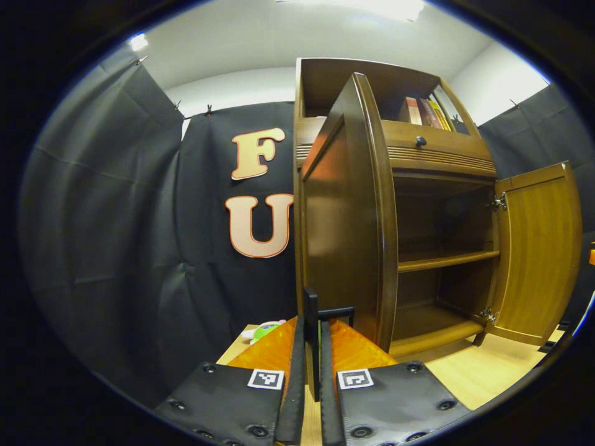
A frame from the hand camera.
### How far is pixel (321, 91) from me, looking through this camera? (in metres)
0.662 metres

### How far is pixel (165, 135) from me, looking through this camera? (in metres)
0.716 metres

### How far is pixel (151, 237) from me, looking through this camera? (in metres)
0.626 metres

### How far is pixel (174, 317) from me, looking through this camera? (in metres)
0.630 metres

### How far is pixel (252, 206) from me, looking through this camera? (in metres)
0.867 metres

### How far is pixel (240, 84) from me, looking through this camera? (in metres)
1.021 metres

